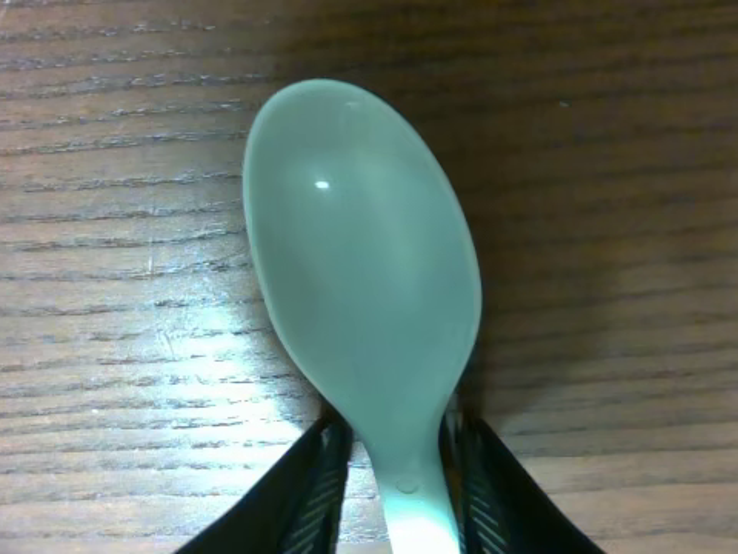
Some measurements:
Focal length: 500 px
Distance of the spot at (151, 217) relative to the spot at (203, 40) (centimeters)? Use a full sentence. In the real scene, the spot at (203, 40) and the spot at (151, 217) are separated by 2.8cm, point to point.
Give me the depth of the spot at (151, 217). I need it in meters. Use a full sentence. Measured from the camera, the spot at (151, 217) is 0.080m away.
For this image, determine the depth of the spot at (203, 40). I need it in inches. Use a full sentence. The spot at (203, 40) appears at a camera distance of 2.7in.
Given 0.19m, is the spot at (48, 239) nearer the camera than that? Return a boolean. true
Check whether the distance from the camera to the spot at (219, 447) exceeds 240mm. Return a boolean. false
